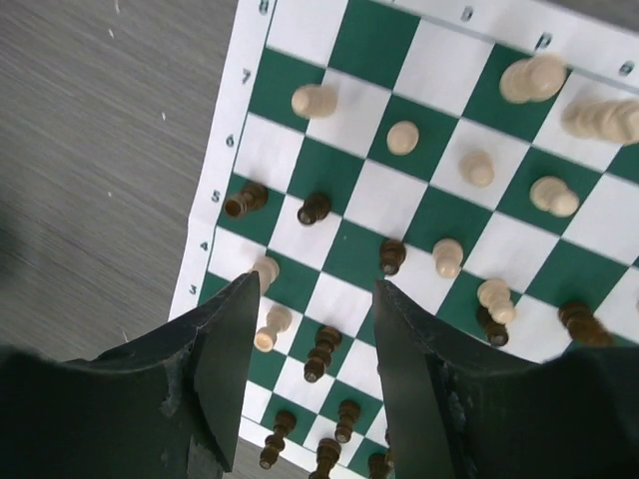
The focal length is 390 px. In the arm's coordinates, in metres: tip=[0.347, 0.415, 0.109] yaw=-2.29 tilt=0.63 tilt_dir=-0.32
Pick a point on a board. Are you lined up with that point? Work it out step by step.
Board: pixel (424, 64)
Going straight down, the gripper lands at: (356, 227)
Gap right in the picture ≈ 0.032 m
Gap up in the picture ≈ 0.088 m
Picture right, in the arm's axes = (cos(yaw), sin(yaw)) = (cos(-2.29), sin(-2.29)) = (-0.659, -0.752)
Picture up, in the arm's axes = (-sin(yaw), cos(yaw)) = (0.752, -0.659)
Move = gap right × picture right + gap up × picture up = 0.032 × (-0.659, -0.752) + 0.088 × (0.752, -0.659) = (0.045, -0.082) m
Target = tip + move = (0.347, 0.415) + (0.045, -0.082) = (0.392, 0.333) m
Length of the move = √(0.045² + (-0.082)²) = 0.094 m
Lined up (within 0.02 m)? 0.094 ≥ 0.02, so no
